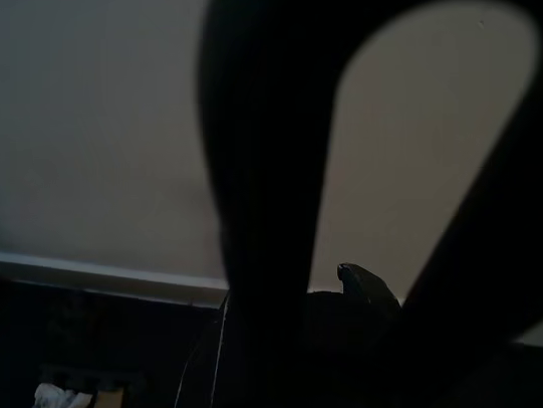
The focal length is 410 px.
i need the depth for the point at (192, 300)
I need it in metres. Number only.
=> 0.739
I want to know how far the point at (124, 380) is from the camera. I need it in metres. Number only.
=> 0.661
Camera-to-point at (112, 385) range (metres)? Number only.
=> 0.654
